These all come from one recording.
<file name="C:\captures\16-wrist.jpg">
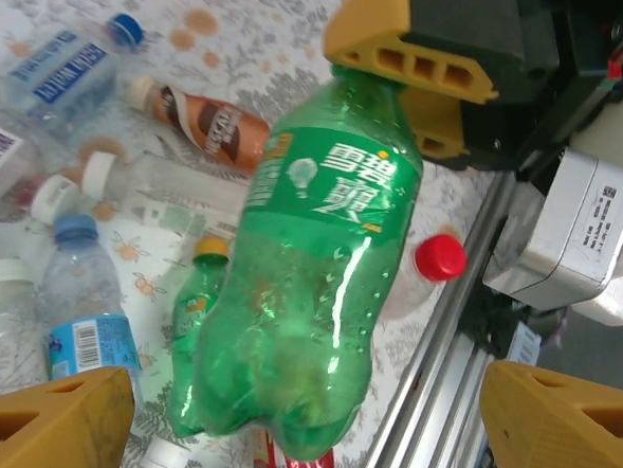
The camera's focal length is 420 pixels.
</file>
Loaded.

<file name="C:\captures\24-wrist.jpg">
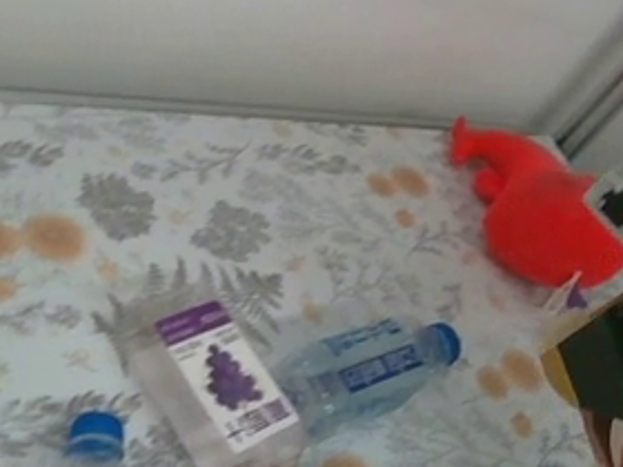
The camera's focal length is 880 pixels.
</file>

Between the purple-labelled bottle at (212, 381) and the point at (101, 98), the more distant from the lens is the point at (101, 98).
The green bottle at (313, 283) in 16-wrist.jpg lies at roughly 12.5 centimeters from the camera.
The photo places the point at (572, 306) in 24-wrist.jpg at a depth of 76.5 centimeters.
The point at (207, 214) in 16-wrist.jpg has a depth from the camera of 35.8 centimeters.
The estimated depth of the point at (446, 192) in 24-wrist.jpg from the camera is 84.4 centimeters.
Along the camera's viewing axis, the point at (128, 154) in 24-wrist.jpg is 67.1 centimeters out.
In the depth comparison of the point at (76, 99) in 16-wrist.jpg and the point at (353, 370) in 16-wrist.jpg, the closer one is the point at (353, 370) in 16-wrist.jpg.
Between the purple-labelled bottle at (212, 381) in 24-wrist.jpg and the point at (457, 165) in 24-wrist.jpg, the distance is 43.8 centimeters.
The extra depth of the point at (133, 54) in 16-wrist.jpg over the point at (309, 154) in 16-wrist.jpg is 30.0 centimeters.
